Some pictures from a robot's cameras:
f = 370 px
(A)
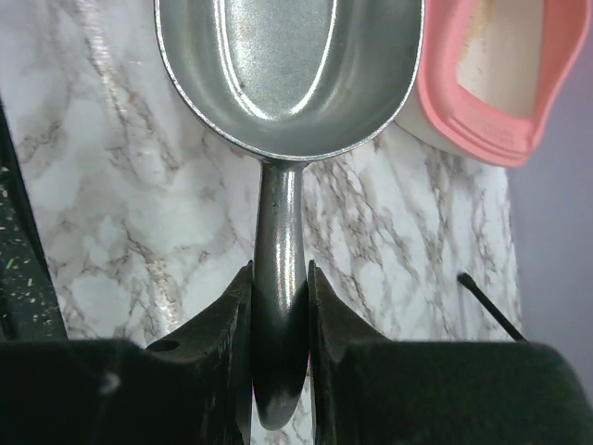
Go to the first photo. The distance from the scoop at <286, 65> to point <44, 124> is 24.3 centimetres.
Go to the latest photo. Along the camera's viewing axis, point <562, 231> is 61.7 centimetres out.
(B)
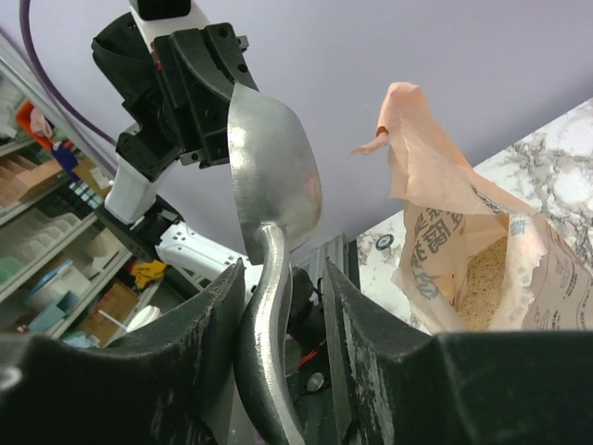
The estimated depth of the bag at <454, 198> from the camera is 25.5 centimetres.
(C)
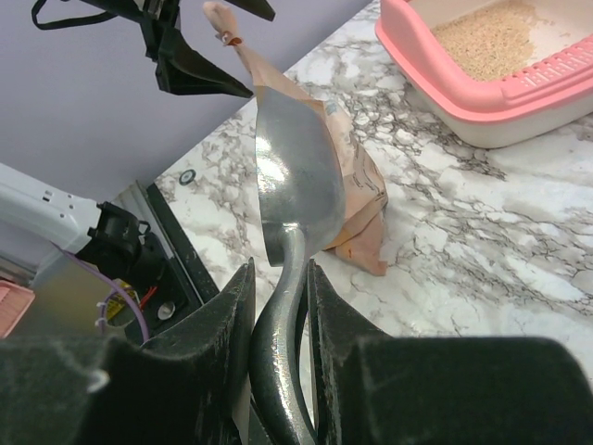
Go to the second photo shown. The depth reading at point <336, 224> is 83.0 centimetres.
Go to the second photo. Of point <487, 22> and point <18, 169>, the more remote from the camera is point <18, 169>.
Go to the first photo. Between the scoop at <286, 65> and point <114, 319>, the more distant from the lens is point <114, 319>.
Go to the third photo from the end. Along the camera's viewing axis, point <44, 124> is 28.2 centimetres out.
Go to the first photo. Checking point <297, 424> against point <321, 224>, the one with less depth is point <297, 424>.
